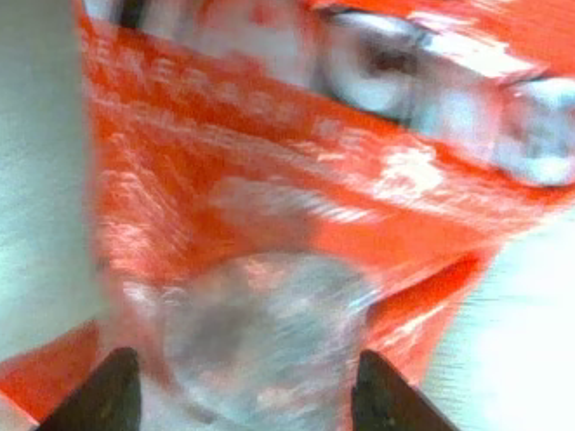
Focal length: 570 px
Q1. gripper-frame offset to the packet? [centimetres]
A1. 2.4 cm right, then 4.4 cm up, then 2.7 cm forward.

